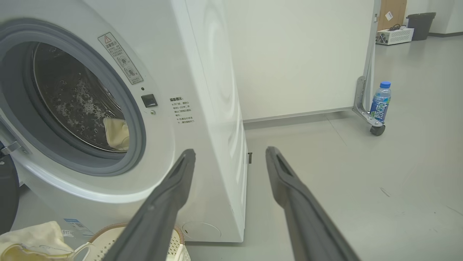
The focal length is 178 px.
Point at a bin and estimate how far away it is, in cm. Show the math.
Location: (420, 23)
Endpoints: (420, 13), (423, 40)
Size in the image = sqrt((423 - 420)**2 + (40 - 13)**2) = 27 px
Real size ~ 26.8 cm
Depth = focal length * real size / size in the image = 178 * 26.8 / 27 = 176.7 cm
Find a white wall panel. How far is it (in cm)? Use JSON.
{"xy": [365, 72], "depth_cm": 82.5}
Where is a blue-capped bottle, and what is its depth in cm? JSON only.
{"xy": [379, 101], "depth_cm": 81.7}
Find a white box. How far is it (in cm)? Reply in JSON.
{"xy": [394, 35], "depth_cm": 174.5}
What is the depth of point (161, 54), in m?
0.250
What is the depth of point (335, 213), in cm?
55.6
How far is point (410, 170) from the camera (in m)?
0.627
